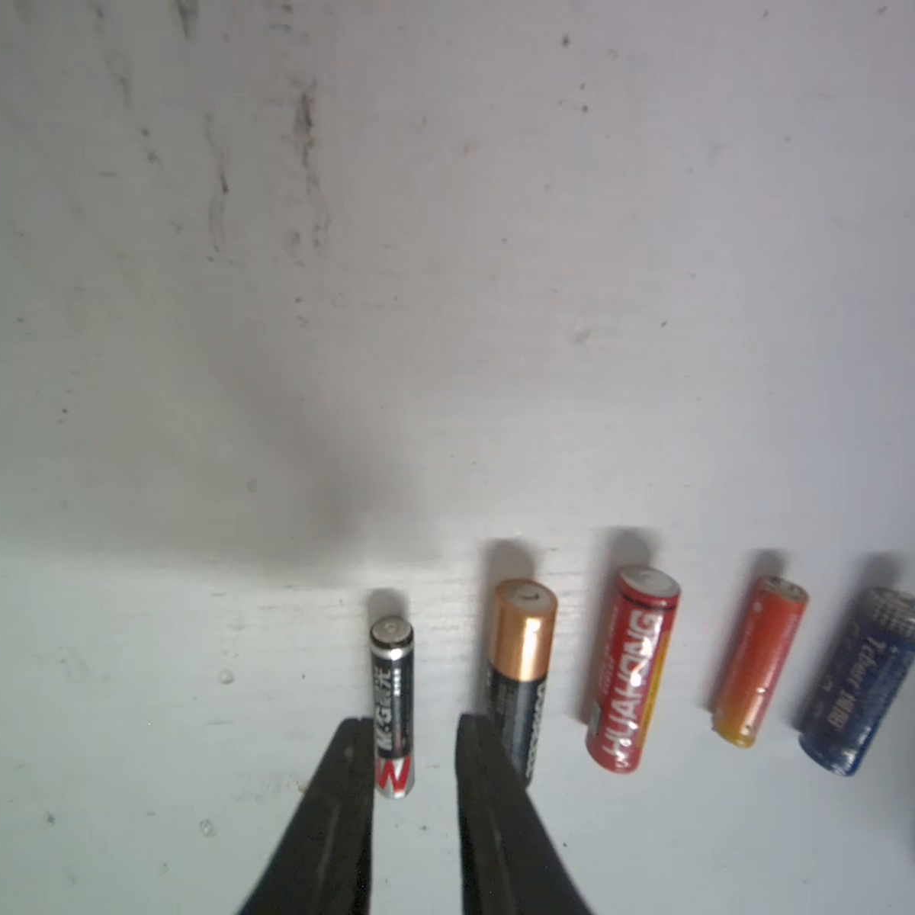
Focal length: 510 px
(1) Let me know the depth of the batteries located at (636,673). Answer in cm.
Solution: About 11.7 centimeters
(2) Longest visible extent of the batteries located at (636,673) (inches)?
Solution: About 1.9 inches
